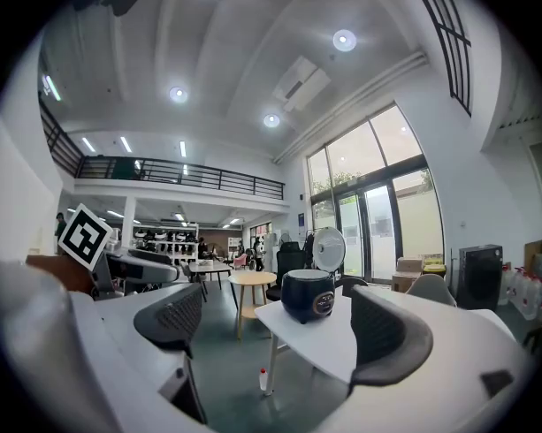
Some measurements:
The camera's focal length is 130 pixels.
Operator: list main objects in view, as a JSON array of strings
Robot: ["rounded dark appliance", "white tables", "chairs", "round wooden-legged table", "white round fan-like object", "black-and-white square marker", "black box-shaped unit", "plastic bottles", "cardboard boxes", "glass doors", "ceiling lights", "balcony railing"]
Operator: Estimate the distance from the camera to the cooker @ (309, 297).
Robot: 0.59 m
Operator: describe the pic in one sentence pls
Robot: A wide fisheye view of a bright open room with white tables and dark chairs, a rounded dark appliance on the table near the middle, and tall glass doors behind it.
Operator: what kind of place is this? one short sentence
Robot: A high-ceilinged indoor workspace with a mezzanine and tall windows.
